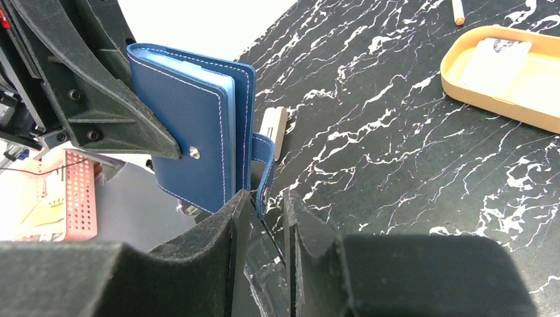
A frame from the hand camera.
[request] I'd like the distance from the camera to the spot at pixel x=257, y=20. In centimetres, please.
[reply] 71.3 cm
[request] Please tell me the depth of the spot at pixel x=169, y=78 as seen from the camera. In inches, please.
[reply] 5.9 in
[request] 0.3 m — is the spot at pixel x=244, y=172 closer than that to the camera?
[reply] yes
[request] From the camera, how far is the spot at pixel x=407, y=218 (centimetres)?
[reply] 39.1 cm
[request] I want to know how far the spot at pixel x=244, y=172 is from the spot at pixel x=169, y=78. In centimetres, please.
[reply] 6.8 cm
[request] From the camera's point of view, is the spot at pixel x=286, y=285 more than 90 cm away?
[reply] no
